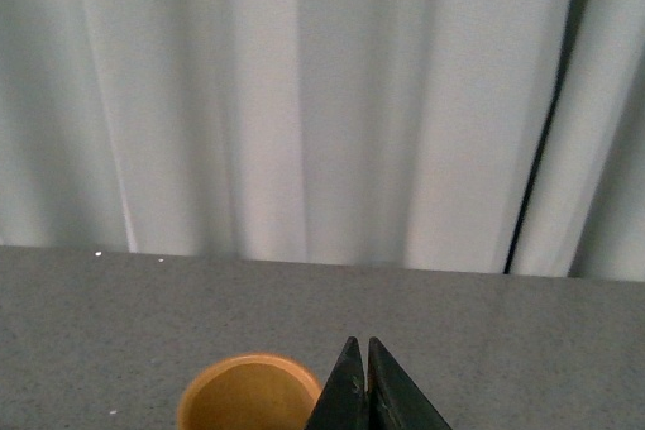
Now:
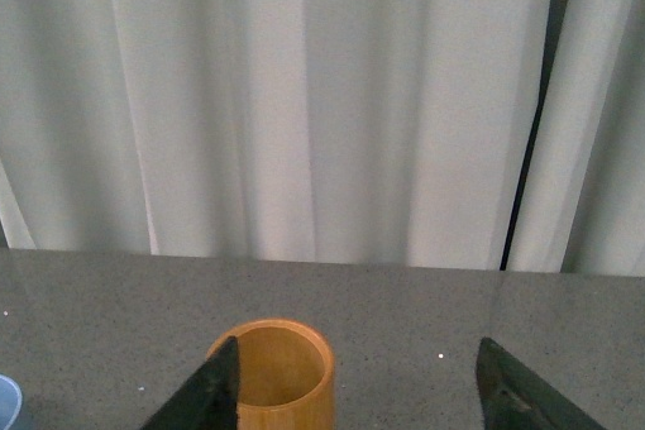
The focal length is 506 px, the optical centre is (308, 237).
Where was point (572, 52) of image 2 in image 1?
[595, 40]
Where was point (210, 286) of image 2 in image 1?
[192, 290]
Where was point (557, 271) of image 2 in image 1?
[564, 275]
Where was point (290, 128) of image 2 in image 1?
[280, 119]
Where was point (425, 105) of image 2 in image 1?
[430, 97]
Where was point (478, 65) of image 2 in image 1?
[491, 53]
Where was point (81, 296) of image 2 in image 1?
[51, 301]
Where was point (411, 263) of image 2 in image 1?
[410, 266]
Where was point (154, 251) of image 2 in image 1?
[133, 248]
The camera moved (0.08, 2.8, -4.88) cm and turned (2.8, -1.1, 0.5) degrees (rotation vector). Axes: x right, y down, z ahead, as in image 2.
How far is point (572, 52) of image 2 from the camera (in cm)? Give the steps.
Same point in image 1: (595, 40)
Lens distortion: small
With the camera's turn undone = (595, 40) rotated by (-2.8, 1.1, -0.5) degrees = (601, 63)
Shift in x = 601 - 572 = 29 px
Pixels from centre = 601 - 308 = 293 px
Depth = (focal length * move right - pixels from centre * move ahead) / shift = (506 * 0.08 - 293 * (-4.88)) / 29 = (40.48 - (-1429.84)) / 29 = 1470.32 / 29 = 50.7 cm
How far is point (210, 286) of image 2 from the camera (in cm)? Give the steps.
Same point in image 1: (192, 290)
Lens distortion: small
With the camera's turn undone = (192, 290) rotated by (-2.8, 1.1, -0.5) degrees = (202, 316)
Shift in y = 316 - 286 = 30 px
Pixels from centre = 316 - 237 = 79 px
Depth = (focal length * move down - pixels from centre * move ahead) / shift = (506 * 2.8 - 79 * (-4.88)) / 30 = (1416.8 - (-385.52)) / 30 = 1802.32 / 30 = 60.1 cm
